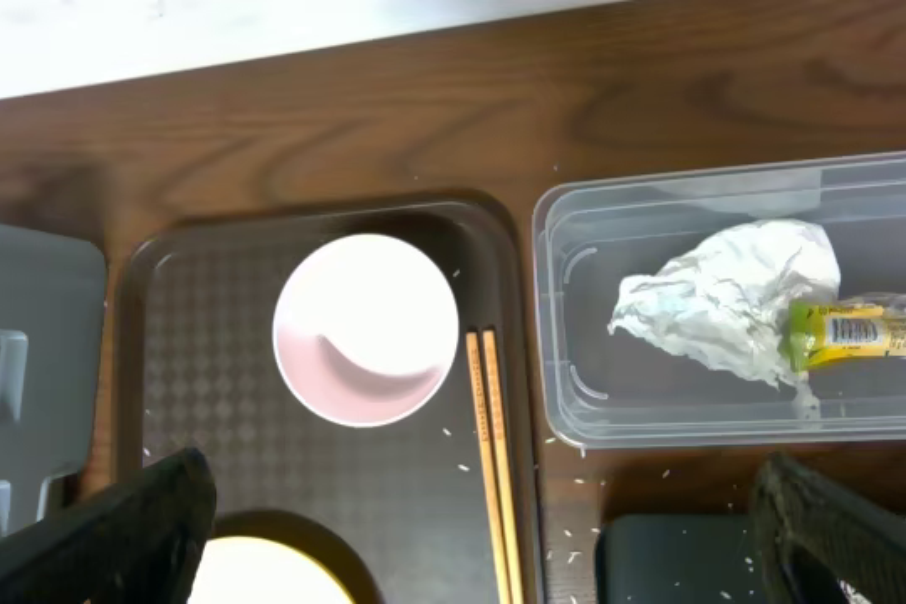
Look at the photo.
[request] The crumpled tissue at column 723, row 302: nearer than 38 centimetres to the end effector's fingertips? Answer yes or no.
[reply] yes
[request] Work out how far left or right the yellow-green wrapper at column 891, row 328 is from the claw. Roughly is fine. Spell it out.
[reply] right: twenty-four centimetres
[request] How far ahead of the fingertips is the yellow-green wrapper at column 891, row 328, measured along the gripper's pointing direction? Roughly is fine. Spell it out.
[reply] twenty centimetres
